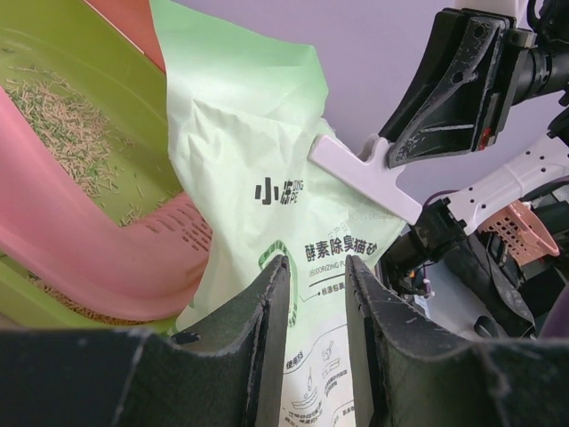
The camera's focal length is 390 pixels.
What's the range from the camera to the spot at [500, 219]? Around 96.3 cm.
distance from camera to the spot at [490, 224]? Estimated at 97.6 cm.
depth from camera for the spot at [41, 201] Roughly 21.7 cm.
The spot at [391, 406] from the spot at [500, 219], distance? It's about 105.8 cm.
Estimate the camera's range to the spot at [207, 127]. 16.1 cm or so.
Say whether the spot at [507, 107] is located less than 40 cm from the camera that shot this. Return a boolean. true
